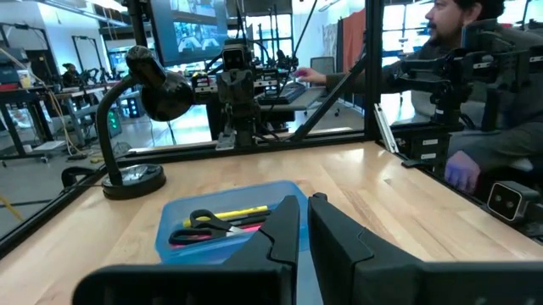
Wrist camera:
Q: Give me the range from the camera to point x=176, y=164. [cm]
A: 73.4 centimeters.
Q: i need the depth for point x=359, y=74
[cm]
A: 72.6 centimeters.
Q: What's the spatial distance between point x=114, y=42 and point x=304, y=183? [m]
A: 5.081 meters.
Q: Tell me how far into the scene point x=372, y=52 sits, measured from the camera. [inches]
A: 27.5 inches.
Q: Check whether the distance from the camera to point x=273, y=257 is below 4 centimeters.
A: No.
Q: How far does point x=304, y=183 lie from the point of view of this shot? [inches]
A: 21.9 inches.
